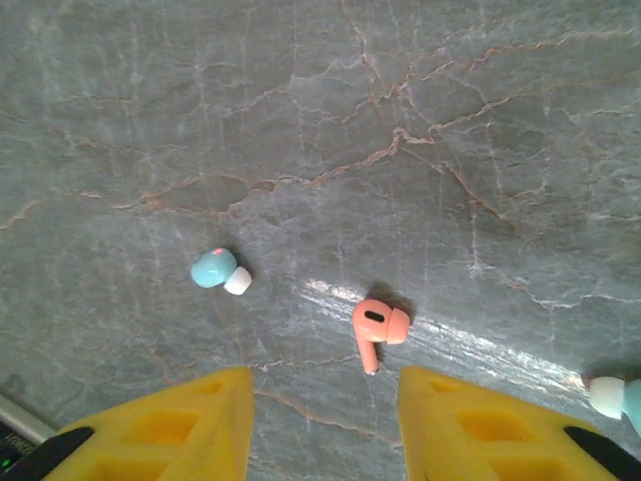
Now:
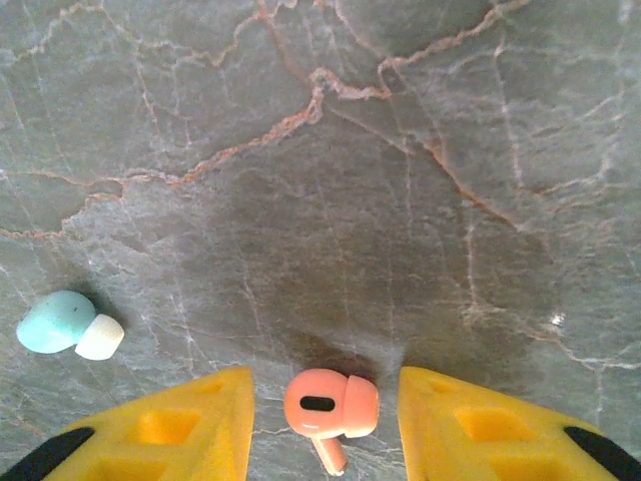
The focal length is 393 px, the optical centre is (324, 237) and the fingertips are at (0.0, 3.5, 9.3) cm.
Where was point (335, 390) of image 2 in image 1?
[385, 312]
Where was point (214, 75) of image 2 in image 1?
[341, 127]
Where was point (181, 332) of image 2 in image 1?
[290, 282]
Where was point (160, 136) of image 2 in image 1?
[304, 157]
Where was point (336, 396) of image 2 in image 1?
[385, 315]
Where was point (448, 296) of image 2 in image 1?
[460, 258]
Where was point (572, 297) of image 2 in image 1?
[531, 259]
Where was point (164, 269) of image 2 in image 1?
[288, 237]
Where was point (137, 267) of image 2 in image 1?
[271, 235]
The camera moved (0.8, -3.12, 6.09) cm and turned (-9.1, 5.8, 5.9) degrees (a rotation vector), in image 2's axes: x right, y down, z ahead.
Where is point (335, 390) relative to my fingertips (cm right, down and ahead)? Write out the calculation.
Match in image 1: (385, 312)
Lens distortion: small
With the camera's turn undone = (385, 312) rotated by (9.1, -5.8, -5.9) degrees = (348, 244)
Shift in y = 244 - 390 = -146 px
Pixels from centre = 244 - 237 = 7 px
Depth = (focal length * move down - pixels from centre * move ahead) / shift = (393 * (-3.12) - 7 * 6.09) / (-146) = (-1226.16 - 42.63) / (-146) = -1268.79 / (-146) = 8.7 cm
Right of the camera = (x - centre x) * depth / focal length = (335 - 324) * 8.7 / 393 = 0.2 cm
Down from the camera = (y - centre y) * depth / focal length = (390 - 237) * 8.7 / 393 = 3.4 cm
Offset = (right, down, depth) - fingertips = (0.2, 3.4, 8.7) - (0.0, 3.5, 9.3) = (0.2, -0.1, -0.6) cm
Would closing now pinch that exact spot? yes
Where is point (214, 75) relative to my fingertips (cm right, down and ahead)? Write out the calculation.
Match in image 1: (341, 127)
Lens distortion: small
With the camera's turn undone = (341, 127) rotated by (9.1, -5.8, -5.9) degrees = (286, 56)
Shift in x = 286 - 214 = 72 px
Pixels from centre = 286 - 324 = -38 px
Depth = (focal length * move right - pixels from centre * move ahead) / shift = (393 * 0.8 - (-38) * 6.09) / 72 = (314.4 - (-231.42)) / 72 = 545.82 / 72 = 7.6 cm
Right of the camera = (x - centre x) * depth / focal length = (214 - 324) * 7.6 / 393 = -2.1 cm
Down from the camera = (y - centre y) * depth / focal length = (75 - 237) * 7.6 / 393 = -3.1 cm
Offset = (right, down, depth) - fingertips = (-2.1, -3.1, 7.6) - (0.0, 3.5, 9.3) = (-2.1, -6.6, -1.7) cm
Would closing now pinch that exact spot? no
